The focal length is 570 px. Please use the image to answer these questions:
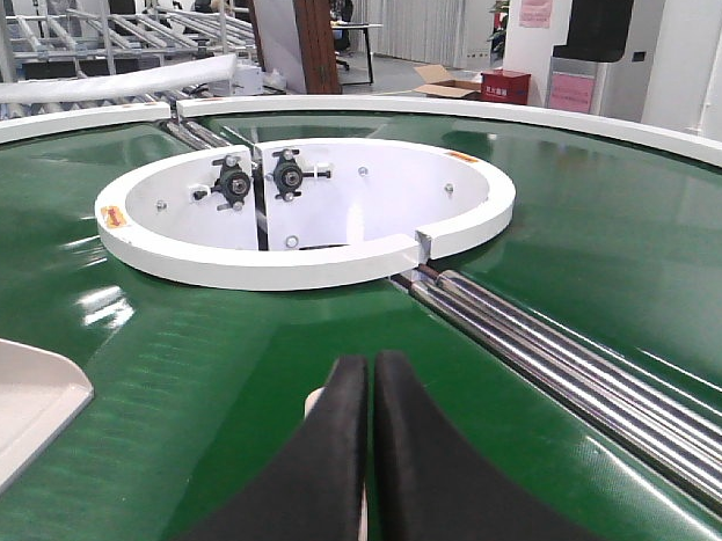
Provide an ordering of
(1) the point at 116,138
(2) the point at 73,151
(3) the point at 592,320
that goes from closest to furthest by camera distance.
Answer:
(3) the point at 592,320, (2) the point at 73,151, (1) the point at 116,138

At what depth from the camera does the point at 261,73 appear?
2.294 meters

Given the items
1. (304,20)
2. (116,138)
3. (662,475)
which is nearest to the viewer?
(662,475)

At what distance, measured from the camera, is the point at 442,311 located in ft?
2.138

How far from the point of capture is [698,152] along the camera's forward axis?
3.904 feet

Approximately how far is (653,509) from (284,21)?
228.4 cm

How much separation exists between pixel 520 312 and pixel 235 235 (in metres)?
0.679

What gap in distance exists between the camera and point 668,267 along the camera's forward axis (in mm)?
756

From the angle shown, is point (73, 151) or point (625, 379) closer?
point (625, 379)

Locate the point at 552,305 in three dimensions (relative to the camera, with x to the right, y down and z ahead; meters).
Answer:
(0.221, 0.040, 0.665)

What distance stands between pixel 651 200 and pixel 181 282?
0.797 metres

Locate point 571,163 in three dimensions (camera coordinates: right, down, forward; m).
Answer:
(0.444, -0.225, 1.205)

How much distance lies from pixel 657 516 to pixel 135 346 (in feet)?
1.549

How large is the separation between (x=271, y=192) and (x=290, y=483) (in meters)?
1.125

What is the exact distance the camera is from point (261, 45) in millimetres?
2597

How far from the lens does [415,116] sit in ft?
5.376

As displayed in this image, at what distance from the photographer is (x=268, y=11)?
93.96 inches

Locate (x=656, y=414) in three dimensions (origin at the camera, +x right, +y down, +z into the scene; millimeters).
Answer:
(249, 121, 490)

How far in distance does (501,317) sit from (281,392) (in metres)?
0.257

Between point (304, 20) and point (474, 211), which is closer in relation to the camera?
point (474, 211)

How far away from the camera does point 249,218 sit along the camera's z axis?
116.6cm

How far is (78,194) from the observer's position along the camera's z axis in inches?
37.50

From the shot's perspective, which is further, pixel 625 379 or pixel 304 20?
pixel 304 20
